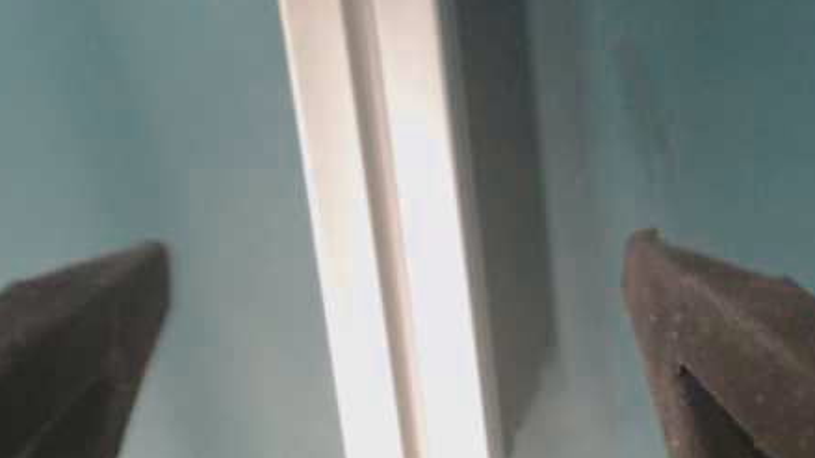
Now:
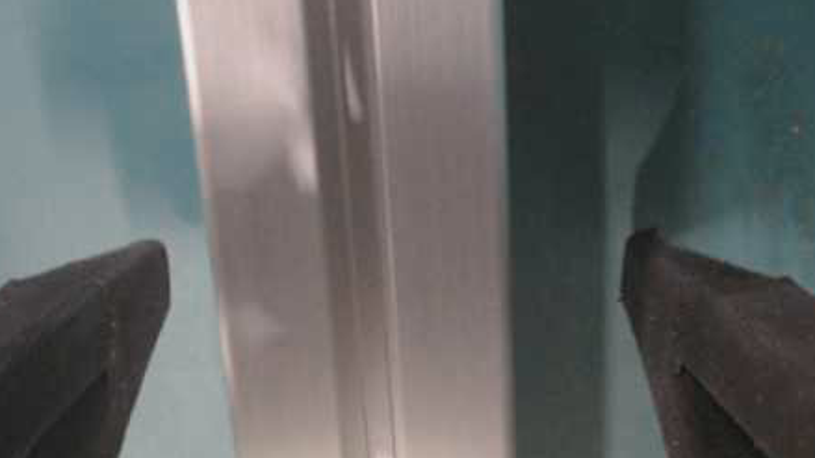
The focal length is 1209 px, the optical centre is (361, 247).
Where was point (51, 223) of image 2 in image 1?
[195, 172]
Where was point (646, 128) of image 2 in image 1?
[548, 94]
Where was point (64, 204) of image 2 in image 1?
[203, 160]
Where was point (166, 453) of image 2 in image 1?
[267, 322]
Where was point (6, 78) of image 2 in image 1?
[169, 84]
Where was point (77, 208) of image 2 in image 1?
[211, 162]
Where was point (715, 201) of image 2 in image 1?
[594, 137]
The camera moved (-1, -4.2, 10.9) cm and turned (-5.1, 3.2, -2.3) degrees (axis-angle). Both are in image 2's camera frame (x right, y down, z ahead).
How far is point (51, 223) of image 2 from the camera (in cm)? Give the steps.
Match in image 1: (195, 172)
Lens distortion: small
Without the rotation = (195, 172) rotated by (5.1, -3.2, 2.3) degrees = (129, 54)
Parallax in y = 54 - 223 = -169 px
Pixels from centre = 54 - 247 = -193 px
Depth = (focal length · move down - pixels from centre · move ahead) / parallax = (1209 · (-4.2) - (-193) · 10.9) / (-169) = (-5077.8 - (-2103.7)) / (-169) = -2974.1 / (-169) = 17.6 cm
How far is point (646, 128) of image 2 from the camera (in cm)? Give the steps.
Match in image 1: (548, 94)
Lens distortion: small
Without the rotation = (548, 94) rotated by (5.1, -3.2, 2.3) degrees = (490, -9)
Parallax in x = 490 - 646 = -156 px
Pixels from centre = 490 - 361 = 129 px
Depth = (focal length · move right - pixels from centre · move ahead) / parallax = (1209 · (-1) - 129 · 10.9) / (-156) = (-1209 - 1406.1) / (-156) = -2615.1 / (-156) = 16.8 cm
